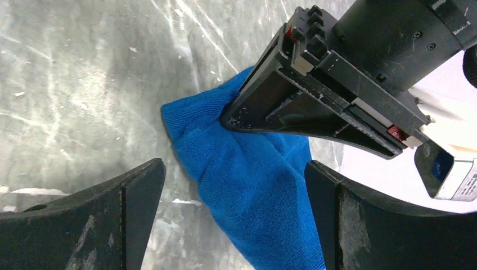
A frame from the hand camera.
the blue towel at 244,166 sideways distance from gripper: Right: 0.7cm.
fingers to the blue towel at 244,166 forward along the tool axis: 1.3cm.
